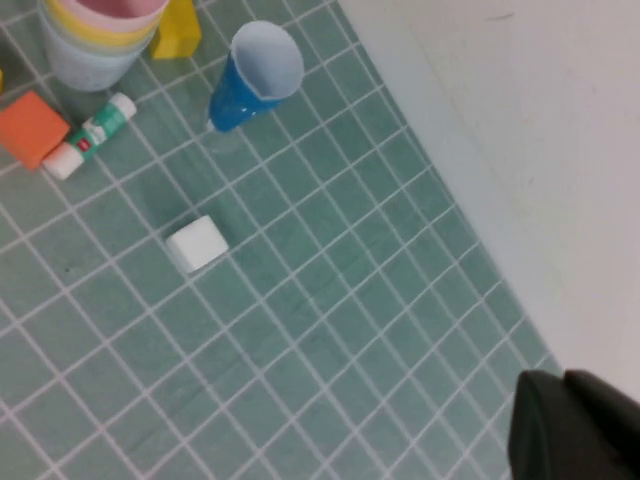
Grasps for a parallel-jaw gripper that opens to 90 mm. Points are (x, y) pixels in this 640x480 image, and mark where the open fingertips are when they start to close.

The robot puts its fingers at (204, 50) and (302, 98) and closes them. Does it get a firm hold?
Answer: Yes

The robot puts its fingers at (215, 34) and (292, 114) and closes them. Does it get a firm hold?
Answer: Yes

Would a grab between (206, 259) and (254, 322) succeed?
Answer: No

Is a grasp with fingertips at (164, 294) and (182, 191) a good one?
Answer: No

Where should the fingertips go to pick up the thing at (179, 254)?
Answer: [[166, 265], [219, 227]]

